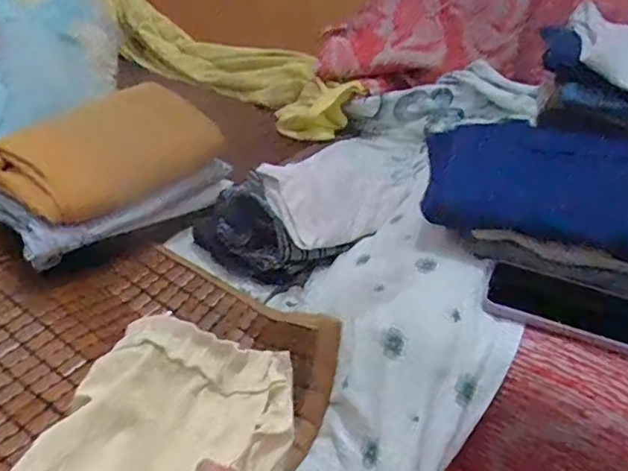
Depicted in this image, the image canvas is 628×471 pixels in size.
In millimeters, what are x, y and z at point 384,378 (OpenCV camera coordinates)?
(62, 126, 516)

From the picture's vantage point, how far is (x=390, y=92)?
1028 millimetres

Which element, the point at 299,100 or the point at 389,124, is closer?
the point at 389,124

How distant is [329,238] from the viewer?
2.222 ft

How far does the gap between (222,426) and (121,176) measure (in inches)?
13.22

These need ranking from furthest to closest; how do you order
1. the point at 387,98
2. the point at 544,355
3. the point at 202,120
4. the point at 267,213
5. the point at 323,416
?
1. the point at 387,98
2. the point at 202,120
3. the point at 267,213
4. the point at 323,416
5. the point at 544,355

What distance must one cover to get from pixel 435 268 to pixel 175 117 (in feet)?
1.27

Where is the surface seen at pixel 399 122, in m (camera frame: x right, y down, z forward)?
(0.150, -0.198, 1.028)

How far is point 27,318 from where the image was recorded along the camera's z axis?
0.62m

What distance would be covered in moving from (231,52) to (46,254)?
75.3cm

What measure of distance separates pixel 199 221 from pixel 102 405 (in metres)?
0.32

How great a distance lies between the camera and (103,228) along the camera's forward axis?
68.3 centimetres

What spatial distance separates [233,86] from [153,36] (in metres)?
0.25

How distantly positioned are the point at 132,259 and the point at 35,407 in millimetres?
228

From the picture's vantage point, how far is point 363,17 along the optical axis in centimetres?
107.6

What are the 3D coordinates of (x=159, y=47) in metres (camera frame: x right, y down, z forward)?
(-0.346, -0.421, 1.319)

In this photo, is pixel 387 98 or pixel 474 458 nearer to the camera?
pixel 474 458

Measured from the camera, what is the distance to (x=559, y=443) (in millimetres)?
488

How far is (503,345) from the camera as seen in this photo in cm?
50.4

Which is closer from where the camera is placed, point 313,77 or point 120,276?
point 120,276

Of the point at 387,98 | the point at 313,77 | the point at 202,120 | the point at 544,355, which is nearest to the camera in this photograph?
the point at 544,355

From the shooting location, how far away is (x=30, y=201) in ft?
2.14

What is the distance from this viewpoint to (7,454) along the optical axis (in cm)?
49.9
